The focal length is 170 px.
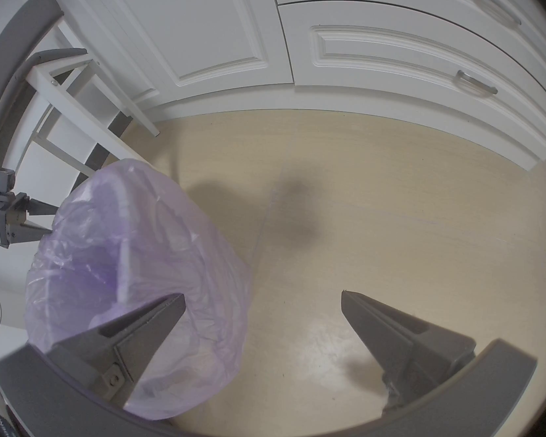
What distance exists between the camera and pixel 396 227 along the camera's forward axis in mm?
267

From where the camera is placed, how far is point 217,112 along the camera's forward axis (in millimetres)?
492

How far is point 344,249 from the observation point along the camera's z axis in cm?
27.8

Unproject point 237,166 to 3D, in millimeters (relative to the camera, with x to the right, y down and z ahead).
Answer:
(-84, -124, 390)

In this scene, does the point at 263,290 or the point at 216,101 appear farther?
the point at 216,101

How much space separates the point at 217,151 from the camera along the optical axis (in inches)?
16.74

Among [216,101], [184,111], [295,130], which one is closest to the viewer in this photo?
[295,130]

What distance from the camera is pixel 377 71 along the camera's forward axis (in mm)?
239

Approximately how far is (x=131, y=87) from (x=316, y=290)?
83.1cm

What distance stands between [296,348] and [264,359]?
0.195 feet

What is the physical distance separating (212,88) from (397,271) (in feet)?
1.98

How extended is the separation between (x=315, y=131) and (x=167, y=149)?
47.9 cm

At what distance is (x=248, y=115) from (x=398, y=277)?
1.733 ft

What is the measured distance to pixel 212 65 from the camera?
12.32 inches

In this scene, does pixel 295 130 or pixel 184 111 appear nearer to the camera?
pixel 295 130

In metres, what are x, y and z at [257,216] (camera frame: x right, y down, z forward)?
(-0.030, -0.004, 0.334)

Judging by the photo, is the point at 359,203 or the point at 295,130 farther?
the point at 295,130

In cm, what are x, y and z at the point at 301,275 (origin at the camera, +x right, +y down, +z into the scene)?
(4.8, 9.6, 28.0)

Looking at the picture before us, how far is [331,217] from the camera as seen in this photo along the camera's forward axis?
0.987 ft

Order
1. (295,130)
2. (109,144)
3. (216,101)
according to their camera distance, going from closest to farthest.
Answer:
(109,144) → (295,130) → (216,101)

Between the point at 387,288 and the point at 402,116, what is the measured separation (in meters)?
0.39

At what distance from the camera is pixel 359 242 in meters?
0.28

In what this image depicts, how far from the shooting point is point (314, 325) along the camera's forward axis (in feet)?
0.81
